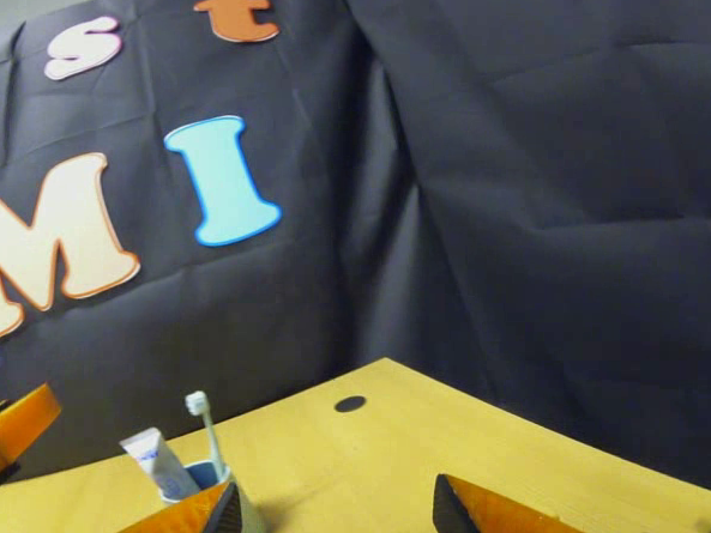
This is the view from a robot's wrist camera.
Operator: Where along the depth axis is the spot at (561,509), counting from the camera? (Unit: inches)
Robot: Depth: 8.8 inches.
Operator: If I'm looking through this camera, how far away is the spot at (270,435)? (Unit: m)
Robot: 0.515 metres, roughly.
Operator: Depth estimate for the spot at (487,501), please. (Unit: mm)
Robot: Maybe 103 millimetres.
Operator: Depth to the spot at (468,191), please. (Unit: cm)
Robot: The camera is 79.7 centimetres from the spot at (468,191).
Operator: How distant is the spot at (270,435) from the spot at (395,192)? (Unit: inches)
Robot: About 24.9 inches apart.
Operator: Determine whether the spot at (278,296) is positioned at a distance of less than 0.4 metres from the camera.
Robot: no
